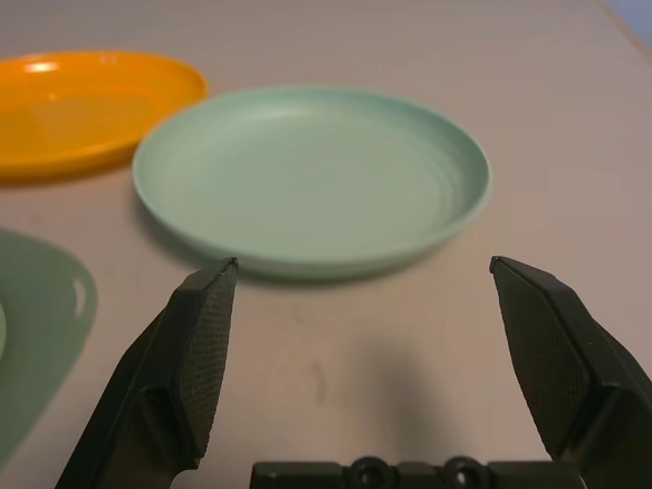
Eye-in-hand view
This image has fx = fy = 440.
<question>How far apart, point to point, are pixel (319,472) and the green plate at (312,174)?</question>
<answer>roughly 8.4 inches</answer>
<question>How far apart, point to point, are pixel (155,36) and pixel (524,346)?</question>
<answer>roughly 19.2 inches</answer>
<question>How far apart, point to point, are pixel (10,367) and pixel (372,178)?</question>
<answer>roughly 7.6 inches</answer>
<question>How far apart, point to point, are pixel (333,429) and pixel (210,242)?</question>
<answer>roughly 3.8 inches</answer>
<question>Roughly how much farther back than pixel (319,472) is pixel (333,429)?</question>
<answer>roughly 3.5 inches</answer>
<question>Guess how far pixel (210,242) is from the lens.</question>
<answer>roughly 7.8 inches</answer>
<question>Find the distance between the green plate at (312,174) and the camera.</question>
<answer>roughly 10.3 inches</answer>
